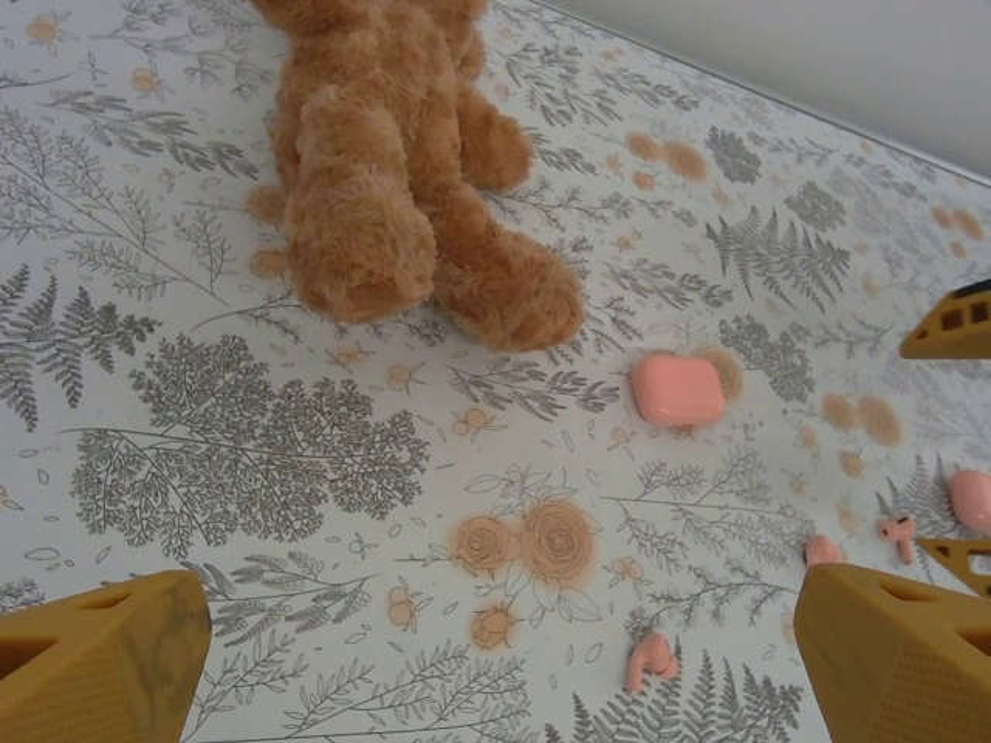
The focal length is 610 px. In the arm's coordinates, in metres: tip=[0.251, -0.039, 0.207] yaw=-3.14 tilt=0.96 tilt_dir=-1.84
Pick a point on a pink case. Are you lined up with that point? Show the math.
Pink case: at (677, 389)
Going straight down, the gripper lands at: (337, 650)
Error right in the image ≈ 0.185 m
Error up in the image ≈ 0.145 m
Image right, in the arm's axes = (cos(yaw), sin(yaw)) = (cos(-3.14), sin(-3.14)) = (-1.000, -0.002)
Image up, in the arm's axes = (-sin(yaw), cos(yaw)) = (0.002, -1.000)
Move = error right × image right + error up × image up = 0.185 × (-1.000, -0.002) + 0.145 × (0.002, -1.000) = (-0.185, -0.145) m
Target = tip + move = (0.251, -0.039) + (-0.185, -0.145) = (0.066, -0.184) m
Length of the move = √((-0.185)² + (-0.145)²) = 0.235 m
Lined up (within 0.02 m)? 0.235 ≥ 0.02, so no
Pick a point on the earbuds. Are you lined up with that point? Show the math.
Earbuds: at (657, 646)
Going straight down, the gripper lands at: (337, 650)
Error right in the image ≈ 0.157 m
Error up in the image ≈ 0.002 m
Image right, in the arm's axes = (cos(yaw), sin(yaw)) = (cos(-3.14), sin(-3.14)) = (-1.000, -0.002)
Image up, in the arm's axes = (-sin(yaw), cos(yaw)) = (0.002, -1.000)
Move = error right × image right + error up × image up = 0.157 × (-1.000, -0.002) + 0.002 × (0.002, -1.000) = (-0.157, -0.002) m
Target = tip + move = (0.251, -0.039) + (-0.157, -0.002) = (0.094, -0.041) m
Length of the move = √((-0.157)² + (-0.002)²) = 0.157 m
Lined up (within 0.02 m)? 0.157 ≥ 0.02, so no
